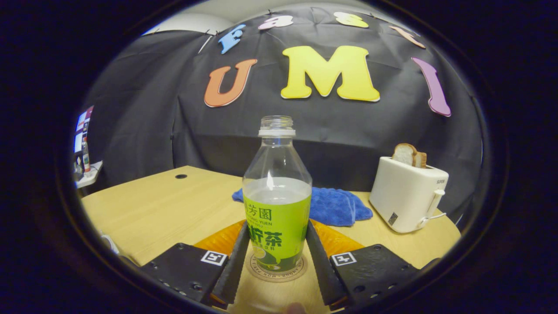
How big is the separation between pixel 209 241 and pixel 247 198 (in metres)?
0.054

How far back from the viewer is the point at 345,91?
375 millimetres

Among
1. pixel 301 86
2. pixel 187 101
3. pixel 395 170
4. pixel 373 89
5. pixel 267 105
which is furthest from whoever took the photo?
pixel 187 101

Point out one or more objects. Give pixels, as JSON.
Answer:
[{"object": "coaster", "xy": [277, 277]}, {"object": "water bottle", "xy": [276, 205]}]

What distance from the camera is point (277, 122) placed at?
0.350 ft

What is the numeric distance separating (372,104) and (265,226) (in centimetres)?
47.3

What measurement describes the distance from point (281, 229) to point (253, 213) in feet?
0.088

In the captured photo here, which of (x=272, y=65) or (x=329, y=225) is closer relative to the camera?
(x=329, y=225)

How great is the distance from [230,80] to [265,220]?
28.65 inches

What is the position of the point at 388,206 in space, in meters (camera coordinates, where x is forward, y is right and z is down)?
(0.242, 0.258, 0.124)

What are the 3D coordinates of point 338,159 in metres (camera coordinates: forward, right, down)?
(0.420, 0.185, -0.003)

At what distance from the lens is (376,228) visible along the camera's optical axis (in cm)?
22.3

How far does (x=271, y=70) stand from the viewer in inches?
18.66

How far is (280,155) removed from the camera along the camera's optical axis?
107mm

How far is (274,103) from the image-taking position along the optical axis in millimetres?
479

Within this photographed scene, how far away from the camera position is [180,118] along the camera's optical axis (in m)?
0.695

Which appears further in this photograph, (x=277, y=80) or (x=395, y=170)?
(x=277, y=80)

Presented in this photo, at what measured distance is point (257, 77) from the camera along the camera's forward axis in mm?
500
